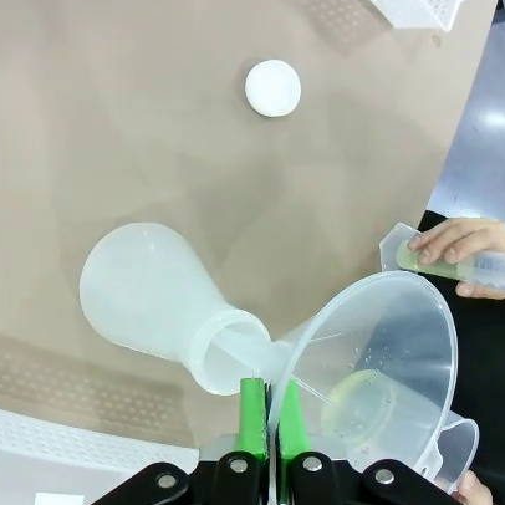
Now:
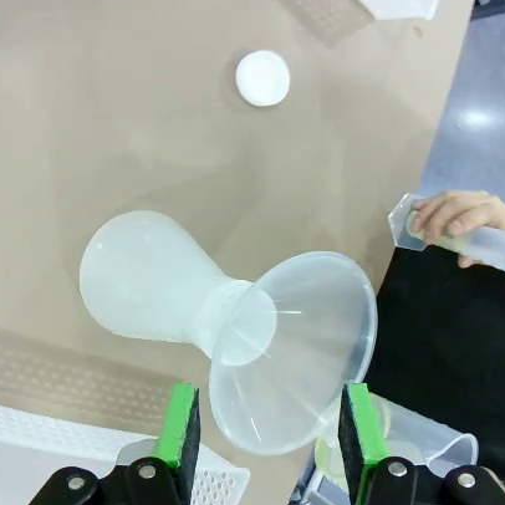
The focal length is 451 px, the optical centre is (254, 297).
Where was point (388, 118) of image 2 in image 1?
[401, 130]
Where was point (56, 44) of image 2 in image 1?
[60, 50]
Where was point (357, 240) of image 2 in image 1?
[361, 254]
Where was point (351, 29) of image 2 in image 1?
[367, 37]
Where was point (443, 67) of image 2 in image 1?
[461, 78]
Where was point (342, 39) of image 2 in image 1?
[357, 47]
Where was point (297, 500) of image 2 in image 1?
hidden
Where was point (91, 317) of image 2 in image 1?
[90, 326]
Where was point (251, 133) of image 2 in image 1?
[259, 144]
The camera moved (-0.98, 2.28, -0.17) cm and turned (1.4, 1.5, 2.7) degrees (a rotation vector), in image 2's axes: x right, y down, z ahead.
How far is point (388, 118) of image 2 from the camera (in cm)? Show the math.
Match in image 1: (401, 130)
Lens distortion: too large to triangulate
Estimated depth ≈ 50.7 cm
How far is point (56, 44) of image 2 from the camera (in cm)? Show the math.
Match in image 1: (60, 50)
Lens distortion: too large to triangulate
Estimated depth ≈ 28.7 cm
